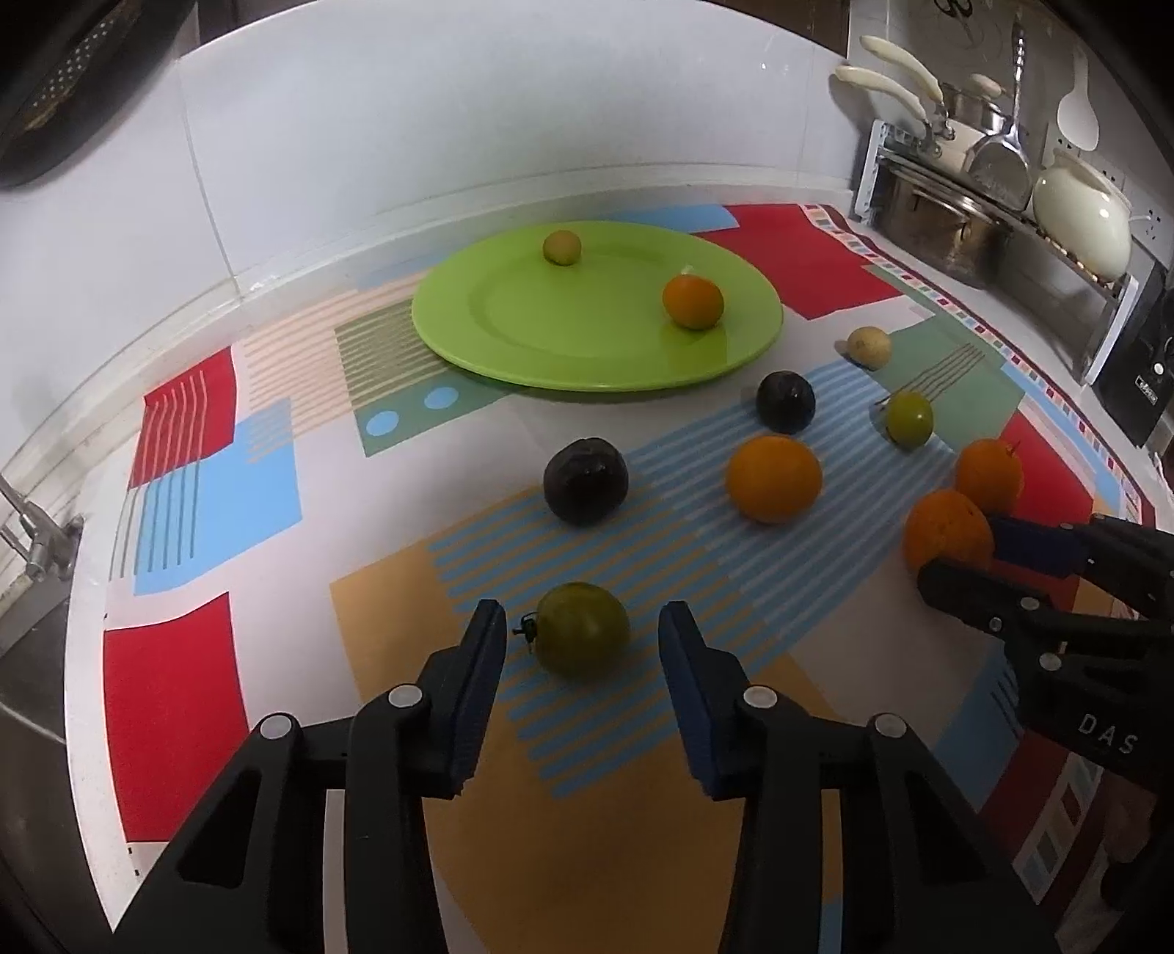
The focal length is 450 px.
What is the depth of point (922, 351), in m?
0.245
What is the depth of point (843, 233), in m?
0.384
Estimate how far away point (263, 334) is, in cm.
23.7
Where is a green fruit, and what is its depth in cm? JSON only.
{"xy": [582, 628], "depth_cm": 11.5}
